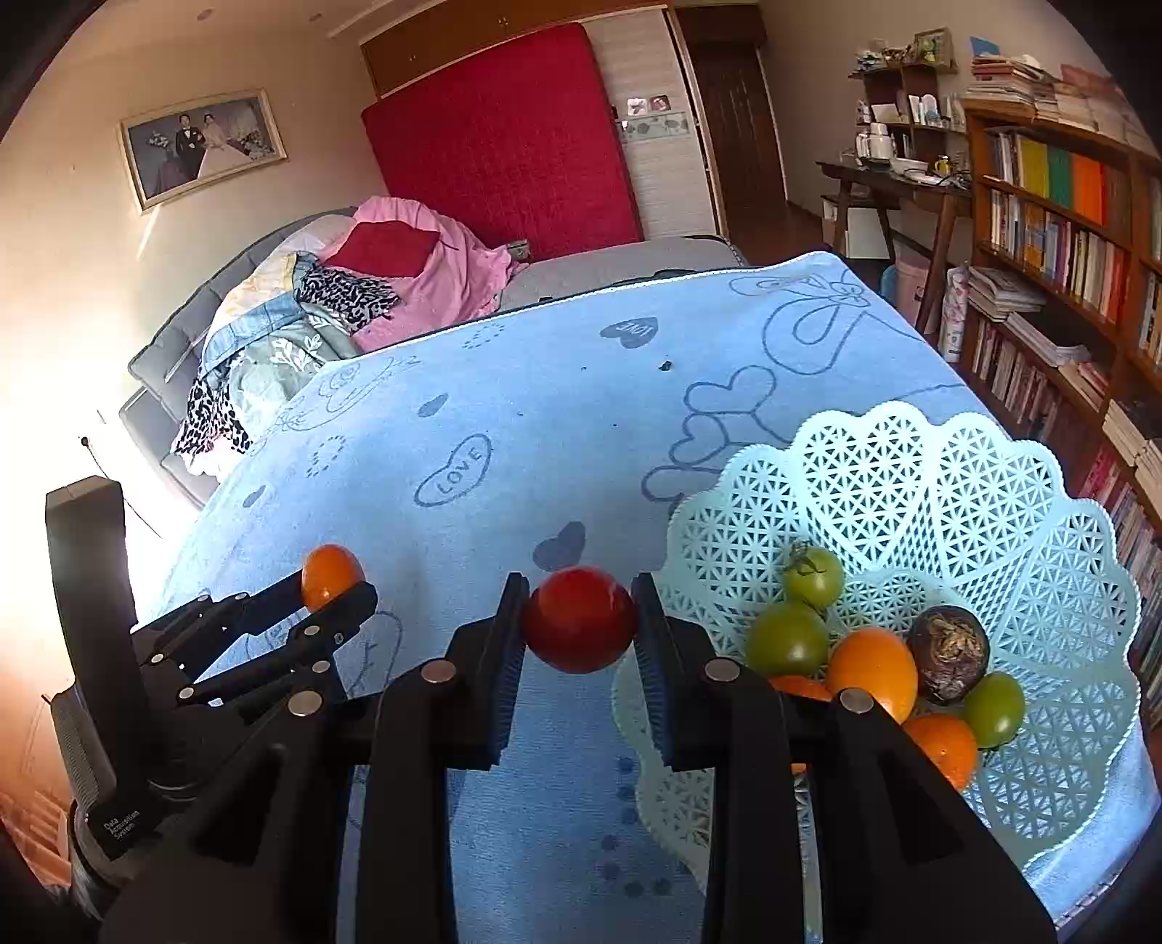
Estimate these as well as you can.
[INFO] the red tomato camera distance: 104 mm
[INFO] breadth of the red tomato: 27 mm
[INFO] the pale blue lattice basket depth estimate: 159 mm
